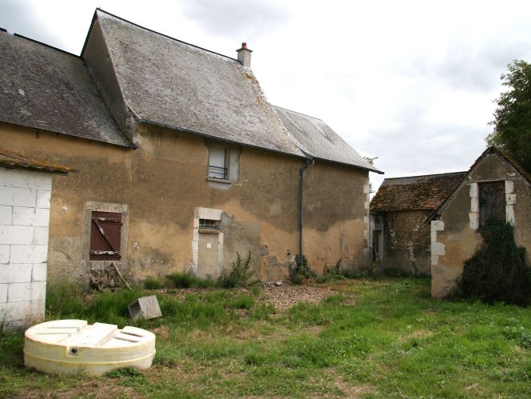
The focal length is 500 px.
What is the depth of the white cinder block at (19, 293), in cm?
714.1
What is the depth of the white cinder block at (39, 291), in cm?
735.9
